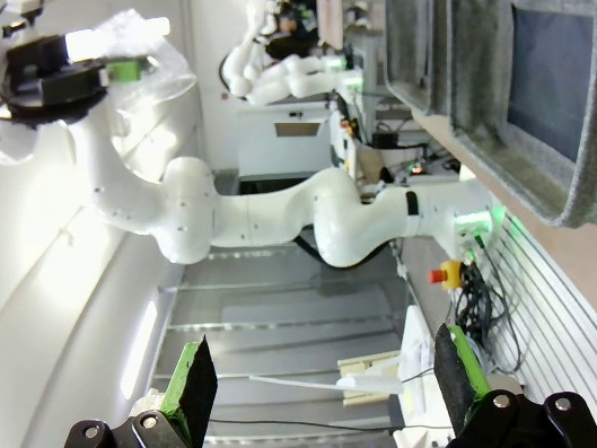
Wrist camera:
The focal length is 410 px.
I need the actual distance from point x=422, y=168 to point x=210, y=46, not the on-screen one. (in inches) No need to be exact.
About 163 in.
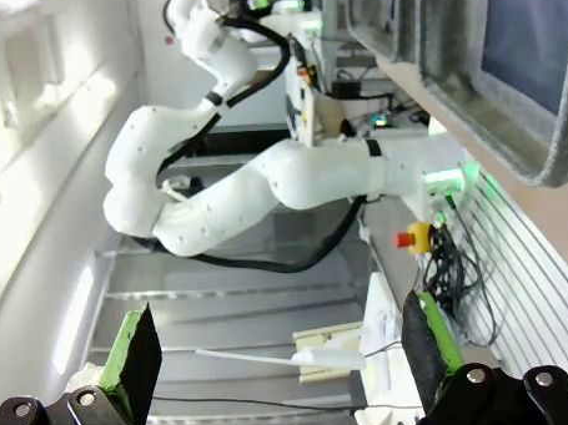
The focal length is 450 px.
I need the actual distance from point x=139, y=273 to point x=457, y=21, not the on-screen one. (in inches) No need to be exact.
About 148 in.
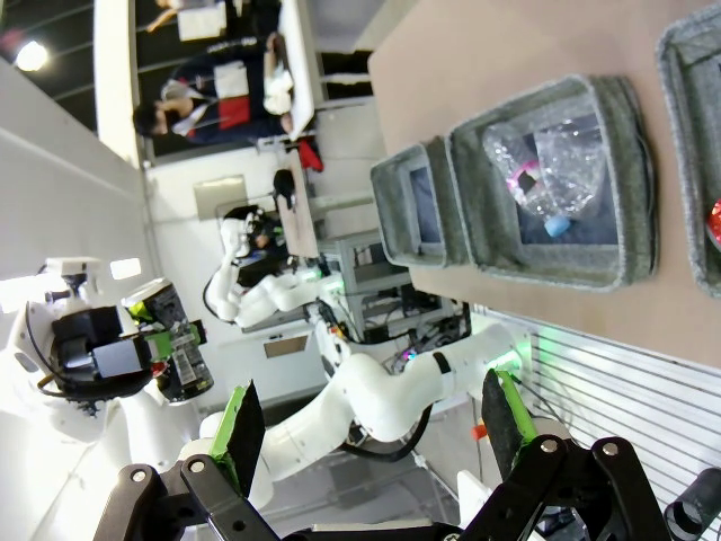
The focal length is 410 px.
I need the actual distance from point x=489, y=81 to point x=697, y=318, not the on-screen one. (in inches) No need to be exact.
About 18 in.
